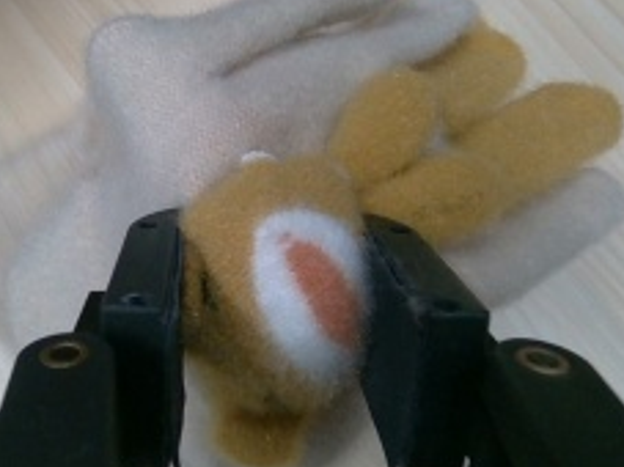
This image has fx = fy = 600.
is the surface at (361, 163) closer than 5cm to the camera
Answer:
No
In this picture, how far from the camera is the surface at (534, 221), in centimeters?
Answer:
10.4
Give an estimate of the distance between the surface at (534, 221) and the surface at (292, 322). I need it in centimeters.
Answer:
4.9
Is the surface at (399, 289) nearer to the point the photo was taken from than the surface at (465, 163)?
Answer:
Yes
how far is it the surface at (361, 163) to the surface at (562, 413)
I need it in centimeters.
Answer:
5.0
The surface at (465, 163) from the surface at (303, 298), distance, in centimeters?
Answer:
3.9
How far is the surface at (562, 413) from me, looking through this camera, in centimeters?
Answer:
6.0
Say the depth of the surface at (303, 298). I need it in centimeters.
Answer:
7.7
